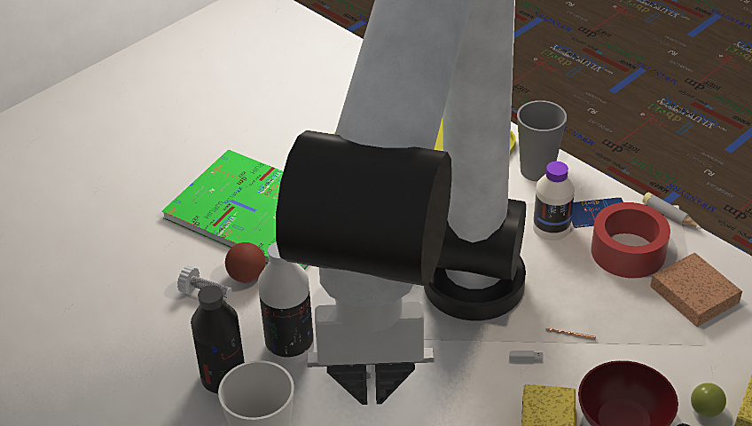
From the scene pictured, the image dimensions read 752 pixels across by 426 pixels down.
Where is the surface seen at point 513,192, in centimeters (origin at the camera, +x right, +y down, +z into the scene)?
(20.8, -3.1, 185.5)

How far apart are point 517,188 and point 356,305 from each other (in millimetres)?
906

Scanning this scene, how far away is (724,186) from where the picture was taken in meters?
3.15

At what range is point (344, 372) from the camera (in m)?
1.08

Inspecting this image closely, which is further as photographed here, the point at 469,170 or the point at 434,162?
the point at 469,170

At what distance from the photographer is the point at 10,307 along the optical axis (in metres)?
1.70

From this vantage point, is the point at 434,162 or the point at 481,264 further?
the point at 481,264

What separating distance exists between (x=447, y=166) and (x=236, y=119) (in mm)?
1073

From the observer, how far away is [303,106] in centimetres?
202.4

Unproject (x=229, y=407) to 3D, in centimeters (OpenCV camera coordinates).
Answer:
(-17.7, 23.4, 148.2)

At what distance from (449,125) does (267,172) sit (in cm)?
49.6

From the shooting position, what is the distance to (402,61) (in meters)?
0.99

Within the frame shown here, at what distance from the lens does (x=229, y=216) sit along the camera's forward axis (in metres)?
1.81

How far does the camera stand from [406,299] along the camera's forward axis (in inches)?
66.76

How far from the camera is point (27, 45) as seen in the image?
6.575 ft

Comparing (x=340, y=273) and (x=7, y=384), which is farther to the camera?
(x=7, y=384)

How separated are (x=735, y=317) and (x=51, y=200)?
3.311ft

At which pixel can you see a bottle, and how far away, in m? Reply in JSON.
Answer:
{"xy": [215, 337], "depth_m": 1.509}
